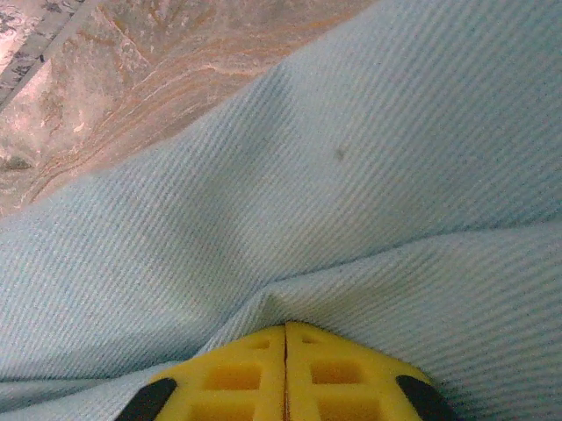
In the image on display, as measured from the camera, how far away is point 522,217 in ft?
0.213

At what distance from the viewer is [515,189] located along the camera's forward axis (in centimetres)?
6.5

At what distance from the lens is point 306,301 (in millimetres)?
81

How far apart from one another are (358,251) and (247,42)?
0.128m

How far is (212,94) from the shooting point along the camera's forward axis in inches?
7.04

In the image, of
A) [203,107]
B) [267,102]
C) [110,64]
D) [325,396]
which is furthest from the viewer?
[110,64]

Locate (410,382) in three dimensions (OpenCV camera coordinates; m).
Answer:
(0.023, 0.031, 0.061)

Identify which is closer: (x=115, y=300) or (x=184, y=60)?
(x=115, y=300)

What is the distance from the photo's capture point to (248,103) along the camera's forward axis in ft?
0.277

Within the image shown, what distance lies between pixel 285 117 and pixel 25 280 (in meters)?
0.089

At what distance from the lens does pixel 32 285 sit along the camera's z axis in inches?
3.90

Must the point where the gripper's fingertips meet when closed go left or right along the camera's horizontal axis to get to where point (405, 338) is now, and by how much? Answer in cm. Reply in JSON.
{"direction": "right", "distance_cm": 2.4}

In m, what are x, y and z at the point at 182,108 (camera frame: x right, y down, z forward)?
(-0.056, -0.057, 0.191)

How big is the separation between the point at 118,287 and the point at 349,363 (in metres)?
0.065

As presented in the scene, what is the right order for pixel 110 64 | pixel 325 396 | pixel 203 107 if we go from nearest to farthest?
pixel 325 396 → pixel 203 107 → pixel 110 64

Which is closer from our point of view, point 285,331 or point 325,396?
point 325,396

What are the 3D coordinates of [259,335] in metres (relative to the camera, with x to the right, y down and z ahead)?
(-0.006, 0.030, 0.083)

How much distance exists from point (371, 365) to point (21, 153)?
34.0 cm

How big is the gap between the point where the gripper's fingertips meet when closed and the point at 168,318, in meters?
0.033

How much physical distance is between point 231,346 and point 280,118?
2.16 inches

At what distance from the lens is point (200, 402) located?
0.059 metres

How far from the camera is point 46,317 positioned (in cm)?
10.0

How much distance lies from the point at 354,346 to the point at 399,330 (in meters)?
0.011

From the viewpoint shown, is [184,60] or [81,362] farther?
[184,60]

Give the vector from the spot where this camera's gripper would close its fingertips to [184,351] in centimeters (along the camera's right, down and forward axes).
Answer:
(-2.9, 0.5, 0.5)

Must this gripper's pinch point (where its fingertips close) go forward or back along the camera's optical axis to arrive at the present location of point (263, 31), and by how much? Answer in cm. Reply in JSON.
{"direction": "forward", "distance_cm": 6.4}

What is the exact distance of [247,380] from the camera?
0.072 meters
